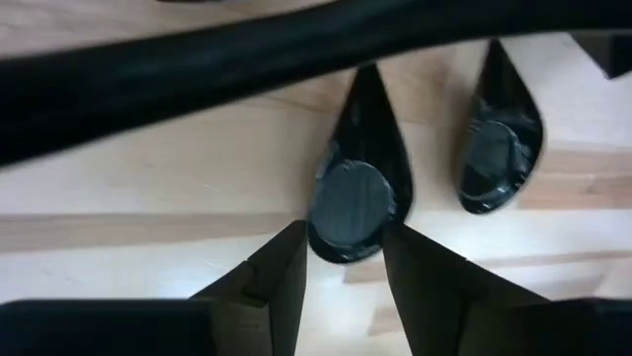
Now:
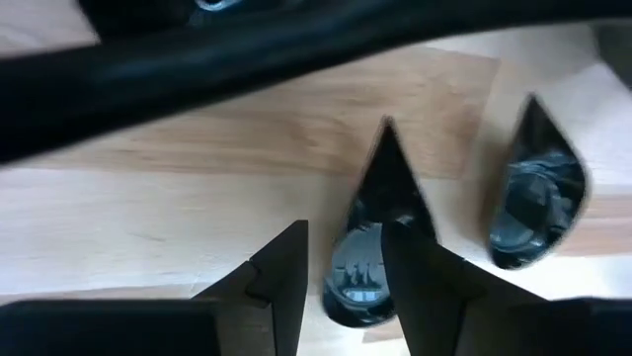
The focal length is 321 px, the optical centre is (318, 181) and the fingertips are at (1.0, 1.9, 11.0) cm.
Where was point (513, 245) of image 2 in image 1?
[480, 192]
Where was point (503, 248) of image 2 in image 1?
[471, 195]
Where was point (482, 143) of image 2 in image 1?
[452, 92]
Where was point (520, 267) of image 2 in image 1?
[486, 213]
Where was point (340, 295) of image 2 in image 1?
[322, 232]
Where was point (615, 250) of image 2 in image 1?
[569, 205]
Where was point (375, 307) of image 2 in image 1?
[356, 240]
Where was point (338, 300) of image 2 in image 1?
[320, 236]
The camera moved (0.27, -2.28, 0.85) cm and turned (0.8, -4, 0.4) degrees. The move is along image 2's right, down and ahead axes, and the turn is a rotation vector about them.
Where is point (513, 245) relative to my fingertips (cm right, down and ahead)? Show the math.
Match in image 1: (480, 192)
Lens distortion: small
Without the rotation = (480, 192) rotated by (-0.8, 4, -0.4) degrees = (509, 196)
Shift in y = 196 - 245 = -49 px
Pixels from centre = 196 - 181 = 15 px
Depth = (focal length * move down - pixels from centre * move ahead) / shift = (321 * (-2.28) - 15 * 0.85) / (-49) = (-731.88 - 12.75) / (-49) = -744.63 / (-49) = 15.2 cm
Right of the camera ≈ 9.4 cm
Down from the camera ≈ 3.1 cm
From the fingertips = (right, down, depth) - fingertips = (9.4, 3.1, 15.2) - (1.0, 1.9, 11.0) = (8.4, 1.2, 4.2) cm
Between the fingers? no
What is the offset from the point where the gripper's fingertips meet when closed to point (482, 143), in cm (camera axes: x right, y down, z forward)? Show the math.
Match in image 1: (452, 92)
Lens distortion: small
Without the rotation = (452, 92) rotated by (-0.8, 4, -0.4) degrees = (478, 93)
Shift in y = 93 - 143 = -50 px
Pixels from centre = 93 - 181 = -88 px
Depth = (focal length * move down - pixels from centre * move ahead) / shift = (321 * (-2.28) - (-88) * 0.85) / (-50) = (-731.88 - (-74.8)) / (-50) = -657.08 / (-50) = 13.1 cm
Right of the camera = (x - centre x) * depth / focal length = (482 - 318) * 13.1 / 321 = 6.7 cm
Down from the camera = (y - centre y) * depth / focal length = (143 - 181) * 13.1 / 321 = -1.6 cm
From the fingertips = (right, down, depth) - fingertips = (6.7, -1.6, 13.1) - (1.0, 1.9, 11.0) = (5.7, -3.5, 2.1) cm
Between the fingers? no
